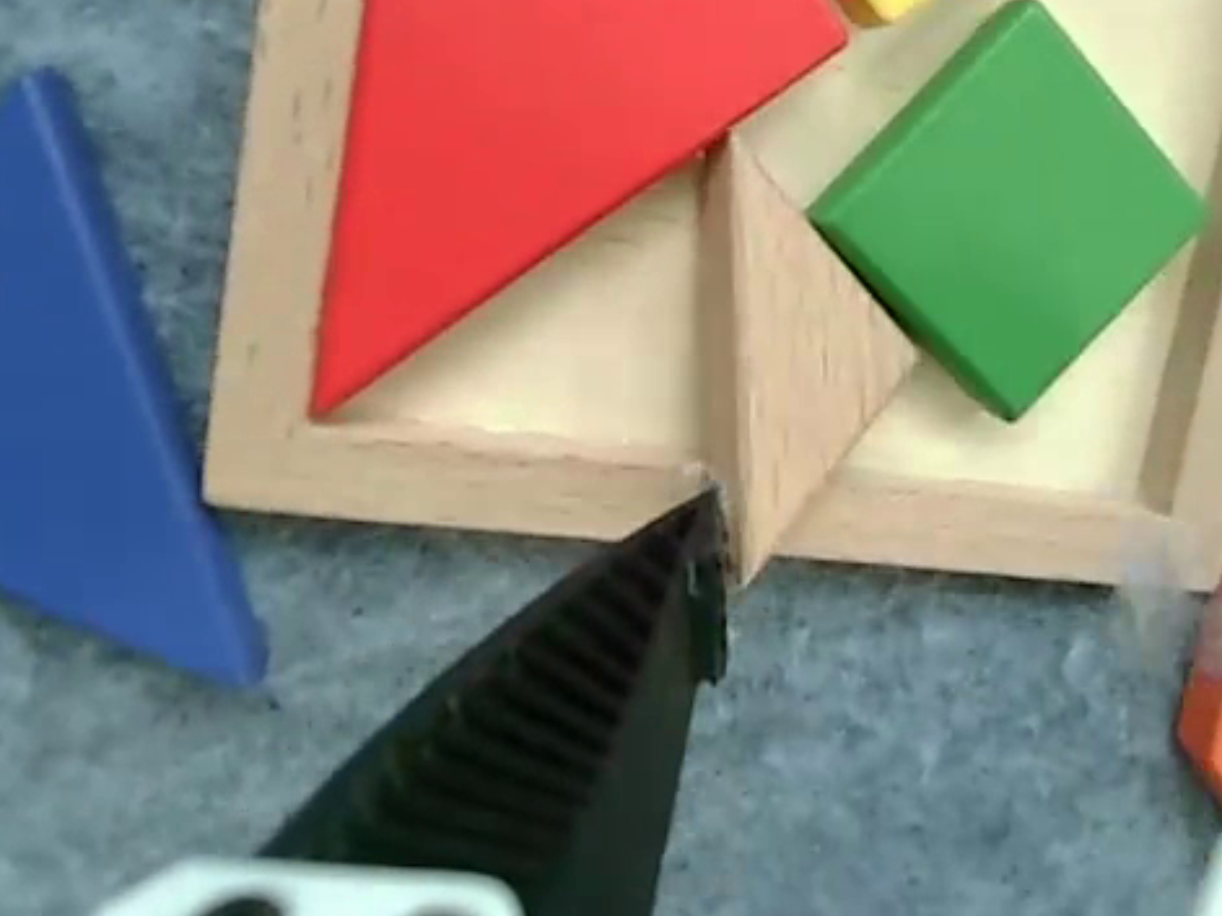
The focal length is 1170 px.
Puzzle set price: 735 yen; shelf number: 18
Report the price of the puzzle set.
735 yen

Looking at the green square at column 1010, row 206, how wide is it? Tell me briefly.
The green square at column 1010, row 206: about 3.6 cm.

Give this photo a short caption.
Gripper beside a colourful shape puzzle

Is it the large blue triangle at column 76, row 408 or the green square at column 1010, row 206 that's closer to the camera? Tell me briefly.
The large blue triangle, I think.

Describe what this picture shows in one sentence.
A black ridged gripper finger reaches toward a plain wood triangle resting on a wooden tray with red and green shapes, while a blue piece lies on the mottled grey surface beside it.

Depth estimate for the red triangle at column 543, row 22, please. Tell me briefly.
About 11.9 cm from the camera.

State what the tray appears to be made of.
Light-coloured wood

